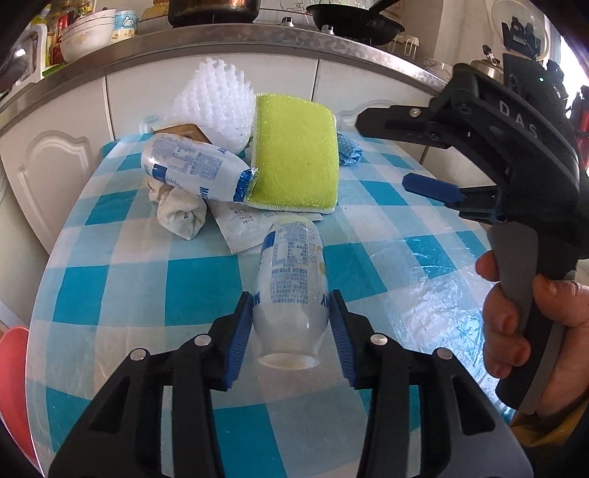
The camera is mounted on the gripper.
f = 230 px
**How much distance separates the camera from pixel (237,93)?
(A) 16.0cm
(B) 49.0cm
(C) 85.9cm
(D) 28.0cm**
(A) 16.0cm

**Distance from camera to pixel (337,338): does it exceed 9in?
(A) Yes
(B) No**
(B) No

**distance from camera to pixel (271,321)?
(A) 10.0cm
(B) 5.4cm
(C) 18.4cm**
(A) 10.0cm

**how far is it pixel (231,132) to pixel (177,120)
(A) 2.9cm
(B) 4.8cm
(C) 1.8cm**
(B) 4.8cm

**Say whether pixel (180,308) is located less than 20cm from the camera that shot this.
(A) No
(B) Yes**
(B) Yes

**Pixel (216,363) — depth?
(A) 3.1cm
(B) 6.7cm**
(B) 6.7cm

